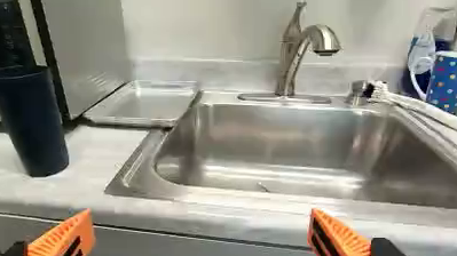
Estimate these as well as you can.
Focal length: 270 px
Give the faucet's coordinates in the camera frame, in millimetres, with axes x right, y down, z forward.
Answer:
[237, -232, 535]
